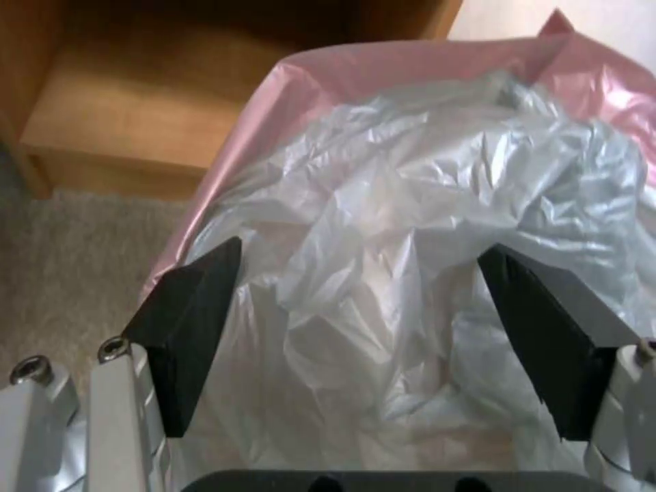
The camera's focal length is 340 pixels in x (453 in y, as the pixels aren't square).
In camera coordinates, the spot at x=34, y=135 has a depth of 34 cm.
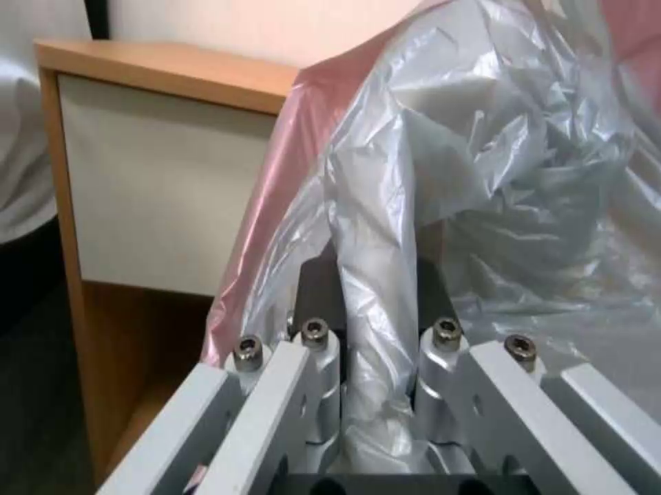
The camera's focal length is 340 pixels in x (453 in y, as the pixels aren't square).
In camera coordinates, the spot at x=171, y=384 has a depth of 53 cm.
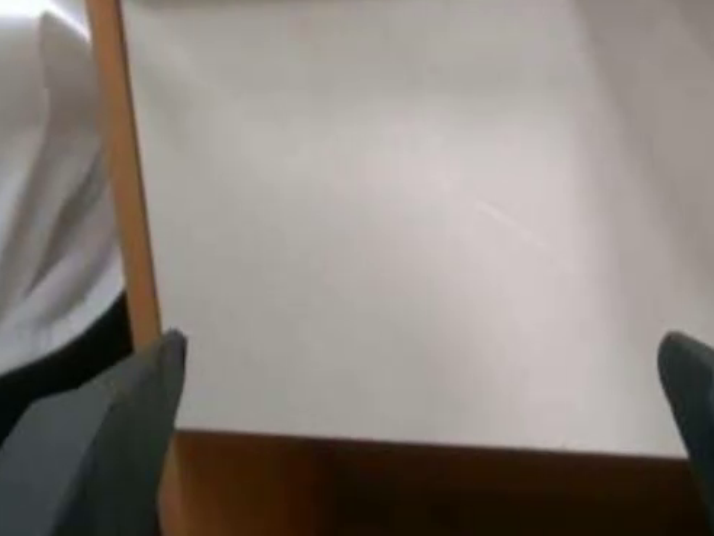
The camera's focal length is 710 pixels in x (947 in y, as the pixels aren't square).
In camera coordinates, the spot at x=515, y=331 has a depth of 26 cm.
